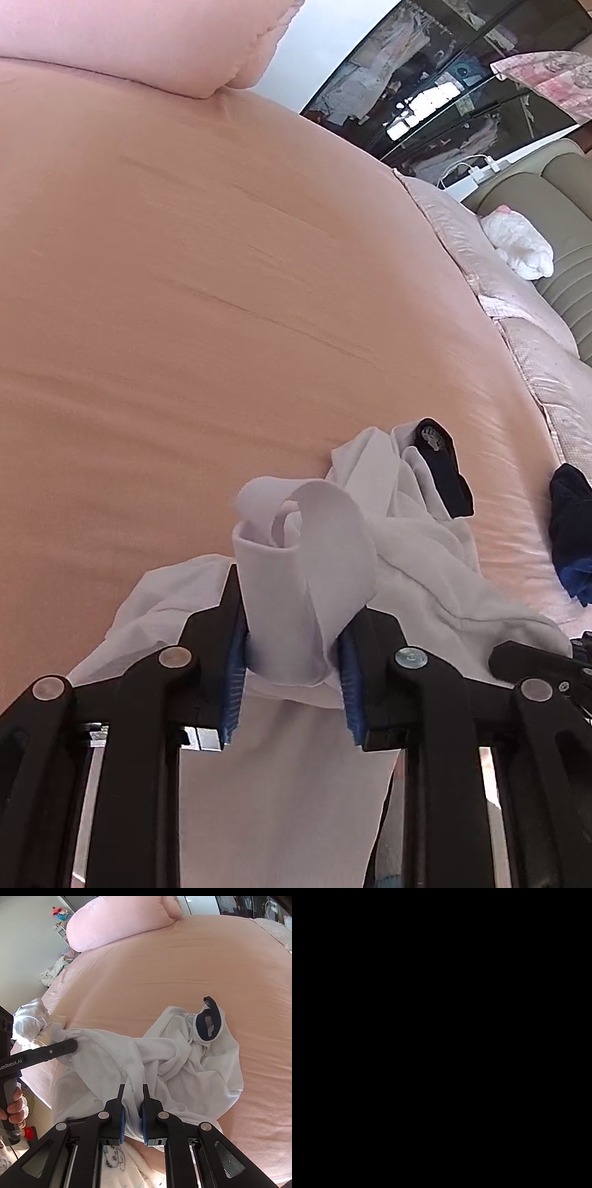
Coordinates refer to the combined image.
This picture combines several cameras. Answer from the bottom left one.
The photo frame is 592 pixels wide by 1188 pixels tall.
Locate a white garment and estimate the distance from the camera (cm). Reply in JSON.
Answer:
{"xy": [179, 1058], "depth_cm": 15.9}

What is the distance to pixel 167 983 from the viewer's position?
1.022 feet

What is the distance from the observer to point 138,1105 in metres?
0.096

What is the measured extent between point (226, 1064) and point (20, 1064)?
0.794ft

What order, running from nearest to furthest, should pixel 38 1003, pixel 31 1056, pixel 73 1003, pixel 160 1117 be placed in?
pixel 160 1117, pixel 31 1056, pixel 38 1003, pixel 73 1003

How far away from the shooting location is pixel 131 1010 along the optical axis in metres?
0.300

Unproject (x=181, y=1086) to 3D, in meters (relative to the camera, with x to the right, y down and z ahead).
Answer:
(0.044, 0.054, 0.162)

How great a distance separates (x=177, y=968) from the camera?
333 millimetres

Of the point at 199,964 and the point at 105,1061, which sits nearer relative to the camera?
the point at 105,1061

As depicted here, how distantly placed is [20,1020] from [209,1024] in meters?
0.436

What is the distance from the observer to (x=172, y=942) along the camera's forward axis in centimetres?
45.0

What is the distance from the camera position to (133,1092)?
0.105m

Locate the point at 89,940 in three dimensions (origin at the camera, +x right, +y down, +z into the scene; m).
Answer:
(-0.372, -0.720, 0.715)

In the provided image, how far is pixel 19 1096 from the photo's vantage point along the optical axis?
0.441ft

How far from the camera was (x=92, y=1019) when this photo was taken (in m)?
0.339

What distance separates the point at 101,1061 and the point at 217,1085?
5.64 inches

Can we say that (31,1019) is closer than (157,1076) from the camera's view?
No

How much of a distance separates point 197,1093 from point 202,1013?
108 mm

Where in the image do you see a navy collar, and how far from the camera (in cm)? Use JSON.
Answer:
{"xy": [211, 1021], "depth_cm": 17.5}
